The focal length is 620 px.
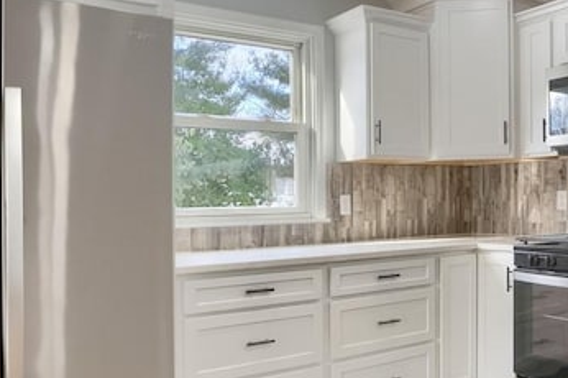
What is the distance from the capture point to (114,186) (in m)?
2.02

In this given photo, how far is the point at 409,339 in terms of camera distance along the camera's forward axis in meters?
3.07

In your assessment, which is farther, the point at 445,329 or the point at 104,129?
the point at 445,329

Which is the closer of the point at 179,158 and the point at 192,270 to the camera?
the point at 192,270

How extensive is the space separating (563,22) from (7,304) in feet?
9.45

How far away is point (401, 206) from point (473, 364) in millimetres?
1074

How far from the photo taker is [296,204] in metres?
3.54

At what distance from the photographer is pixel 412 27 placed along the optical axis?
355cm

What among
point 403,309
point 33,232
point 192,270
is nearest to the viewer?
point 33,232

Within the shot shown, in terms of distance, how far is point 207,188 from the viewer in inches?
129

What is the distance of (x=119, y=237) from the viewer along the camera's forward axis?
202 centimetres

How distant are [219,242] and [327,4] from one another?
1547 millimetres

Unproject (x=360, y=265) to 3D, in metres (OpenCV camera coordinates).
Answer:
(0.37, 0.37, 2.92)

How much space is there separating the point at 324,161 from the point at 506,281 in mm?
1221

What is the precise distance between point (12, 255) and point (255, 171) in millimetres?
1711

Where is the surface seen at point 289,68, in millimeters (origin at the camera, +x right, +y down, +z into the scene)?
(42, -686, 3585)

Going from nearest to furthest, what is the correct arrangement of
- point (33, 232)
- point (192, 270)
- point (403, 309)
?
1. point (33, 232)
2. point (192, 270)
3. point (403, 309)

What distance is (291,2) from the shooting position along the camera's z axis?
3.55 m

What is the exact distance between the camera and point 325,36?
3636mm

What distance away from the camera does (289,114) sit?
357 cm

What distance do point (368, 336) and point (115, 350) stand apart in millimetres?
1328

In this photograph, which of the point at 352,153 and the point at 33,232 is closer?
the point at 33,232

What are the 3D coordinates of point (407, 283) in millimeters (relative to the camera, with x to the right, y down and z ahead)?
(630, 479, 3069)
